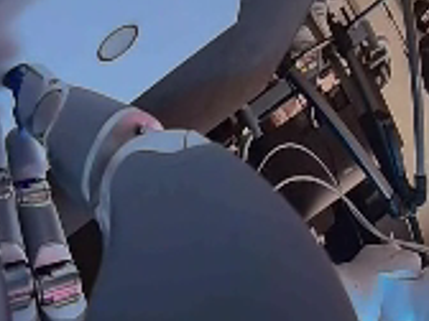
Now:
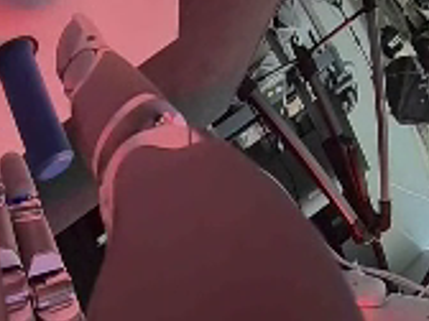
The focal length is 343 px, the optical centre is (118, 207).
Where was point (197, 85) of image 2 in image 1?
[244, 65]
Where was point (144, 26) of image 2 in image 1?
[213, 14]
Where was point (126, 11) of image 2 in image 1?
[202, 2]
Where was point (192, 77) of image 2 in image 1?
[241, 58]
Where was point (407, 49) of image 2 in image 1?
out of view
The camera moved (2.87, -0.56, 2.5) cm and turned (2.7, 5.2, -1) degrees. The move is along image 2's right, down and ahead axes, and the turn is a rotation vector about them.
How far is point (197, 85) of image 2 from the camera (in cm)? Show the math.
Match in image 1: (244, 65)
Lens distortion: too large to triangulate
Estimated depth ≈ 36.0 cm
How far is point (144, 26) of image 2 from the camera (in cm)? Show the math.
Match in image 1: (213, 14)
Lens distortion: too large to triangulate
Estimated depth ≈ 18.4 cm
